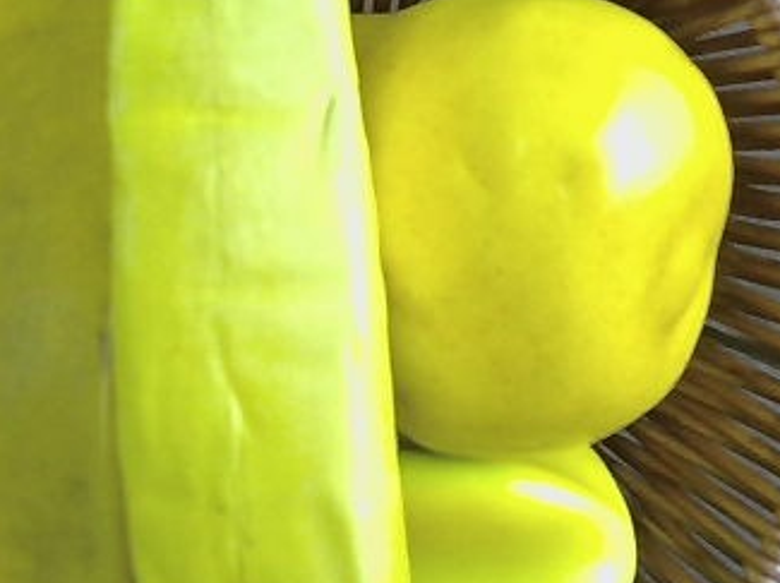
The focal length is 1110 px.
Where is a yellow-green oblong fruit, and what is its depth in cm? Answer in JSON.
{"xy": [248, 301], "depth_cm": 14.0}
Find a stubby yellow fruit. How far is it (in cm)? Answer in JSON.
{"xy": [548, 137], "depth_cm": 15.7}
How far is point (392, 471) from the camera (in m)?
0.14
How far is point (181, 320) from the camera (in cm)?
14.1
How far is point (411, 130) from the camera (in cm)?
16.2
